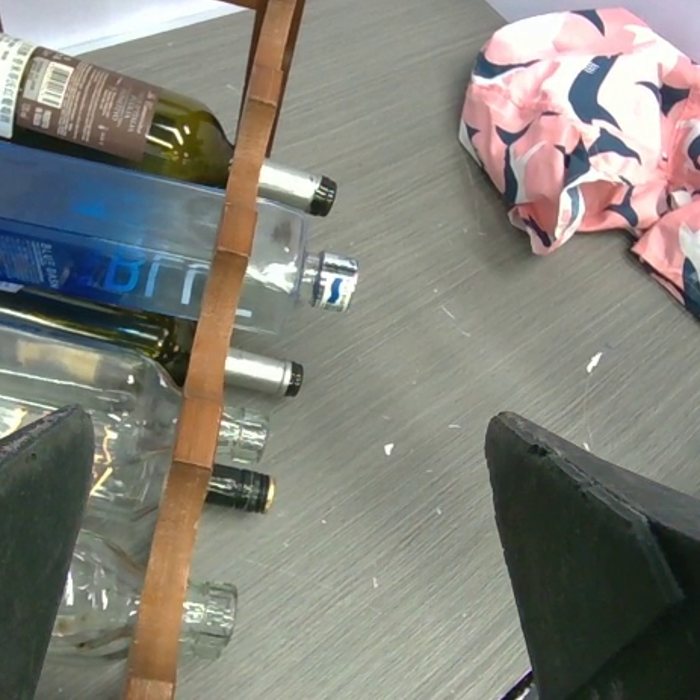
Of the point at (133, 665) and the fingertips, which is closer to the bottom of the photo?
The point at (133, 665) is nearer the bottom of the photo than the fingertips.
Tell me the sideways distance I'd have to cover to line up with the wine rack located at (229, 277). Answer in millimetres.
Estimate: 27 mm to the left.
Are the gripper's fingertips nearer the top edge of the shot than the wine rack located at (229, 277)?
No.
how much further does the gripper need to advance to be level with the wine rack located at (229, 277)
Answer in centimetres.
About 12.1 cm along the axis.
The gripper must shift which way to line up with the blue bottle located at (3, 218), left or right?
Hmm, left.
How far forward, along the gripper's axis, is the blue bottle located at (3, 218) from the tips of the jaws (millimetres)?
Around 186 mm forward.
